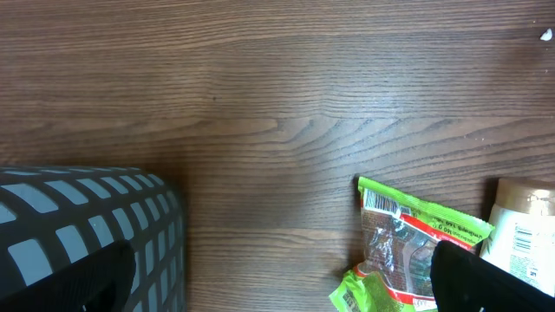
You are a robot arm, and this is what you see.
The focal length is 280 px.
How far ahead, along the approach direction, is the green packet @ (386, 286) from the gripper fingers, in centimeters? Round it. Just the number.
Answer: 11
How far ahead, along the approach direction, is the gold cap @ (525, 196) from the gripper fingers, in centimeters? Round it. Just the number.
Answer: 15
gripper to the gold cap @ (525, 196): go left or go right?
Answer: right
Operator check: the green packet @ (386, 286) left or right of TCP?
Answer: right
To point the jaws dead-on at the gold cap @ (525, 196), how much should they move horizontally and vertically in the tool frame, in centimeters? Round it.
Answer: 23 right, 8 down
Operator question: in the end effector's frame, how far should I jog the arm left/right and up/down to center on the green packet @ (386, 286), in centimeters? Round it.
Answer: 10 right, 16 down
